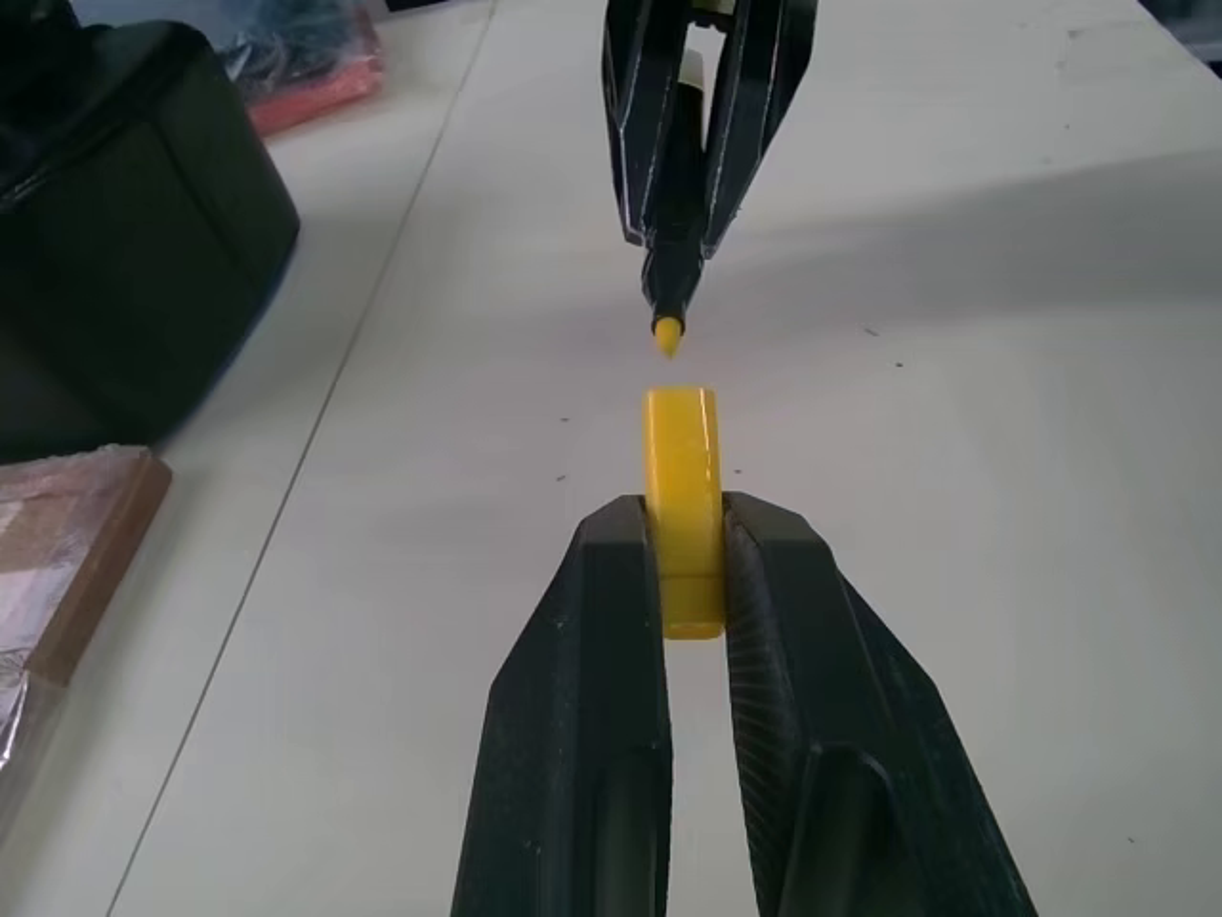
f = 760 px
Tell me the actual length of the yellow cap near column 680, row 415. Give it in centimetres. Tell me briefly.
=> Best guess, 3.2 centimeters.
